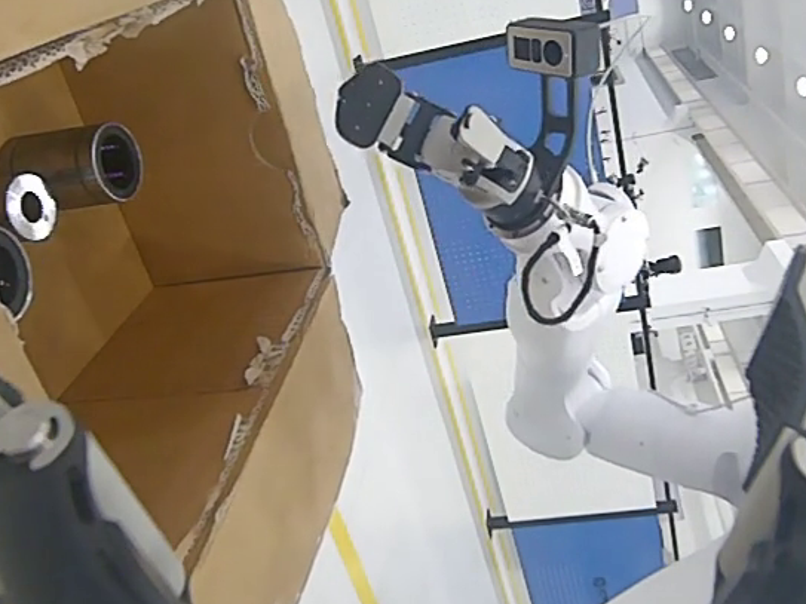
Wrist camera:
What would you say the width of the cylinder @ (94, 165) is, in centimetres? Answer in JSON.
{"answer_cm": 4.9}
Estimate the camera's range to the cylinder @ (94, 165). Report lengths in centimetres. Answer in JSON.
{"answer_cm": 43.6}
